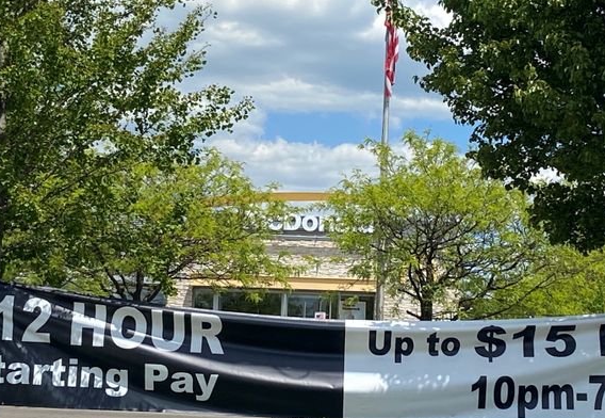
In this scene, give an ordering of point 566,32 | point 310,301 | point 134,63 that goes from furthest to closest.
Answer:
point 310,301, point 134,63, point 566,32

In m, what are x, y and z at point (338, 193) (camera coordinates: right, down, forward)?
(0.85, -0.37, 21.61)

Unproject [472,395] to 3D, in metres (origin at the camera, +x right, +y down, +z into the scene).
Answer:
(1.66, 1.82, 8.85)

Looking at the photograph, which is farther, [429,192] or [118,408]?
[429,192]

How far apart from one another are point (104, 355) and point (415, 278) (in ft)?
41.4

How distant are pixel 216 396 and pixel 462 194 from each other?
37.8ft

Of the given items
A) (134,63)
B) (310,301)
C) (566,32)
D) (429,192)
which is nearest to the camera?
(566,32)

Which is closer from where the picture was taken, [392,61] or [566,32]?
[566,32]

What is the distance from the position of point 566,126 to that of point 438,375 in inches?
107

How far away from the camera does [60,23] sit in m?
10.1

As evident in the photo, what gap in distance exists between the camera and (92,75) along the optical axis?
377 inches

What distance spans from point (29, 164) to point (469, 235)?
12.2m

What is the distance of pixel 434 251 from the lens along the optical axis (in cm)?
2021

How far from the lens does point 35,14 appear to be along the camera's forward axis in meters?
9.23

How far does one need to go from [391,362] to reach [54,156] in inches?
169

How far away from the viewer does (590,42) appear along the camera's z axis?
27.6ft

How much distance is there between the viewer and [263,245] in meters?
22.2

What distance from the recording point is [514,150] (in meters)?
9.45

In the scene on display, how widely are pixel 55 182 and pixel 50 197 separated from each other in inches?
9.9

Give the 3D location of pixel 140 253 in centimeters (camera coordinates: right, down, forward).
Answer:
(-204, 56, 1155)

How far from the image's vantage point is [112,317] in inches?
364

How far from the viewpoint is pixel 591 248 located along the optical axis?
32.9 ft

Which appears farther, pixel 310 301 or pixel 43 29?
pixel 310 301
